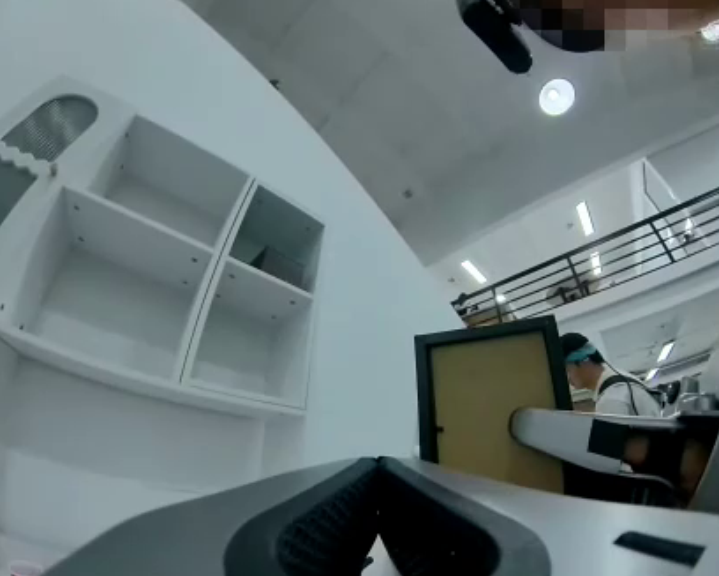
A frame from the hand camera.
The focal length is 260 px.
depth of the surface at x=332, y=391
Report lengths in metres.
0.992 metres
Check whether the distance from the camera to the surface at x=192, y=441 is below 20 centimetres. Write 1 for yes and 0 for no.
0
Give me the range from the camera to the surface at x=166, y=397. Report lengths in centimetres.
53.2 centimetres
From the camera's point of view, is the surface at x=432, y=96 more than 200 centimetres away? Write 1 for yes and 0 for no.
1
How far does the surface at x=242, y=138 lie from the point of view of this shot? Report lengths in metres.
1.203 metres
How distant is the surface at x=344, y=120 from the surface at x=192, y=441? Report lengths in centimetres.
405.2 centimetres
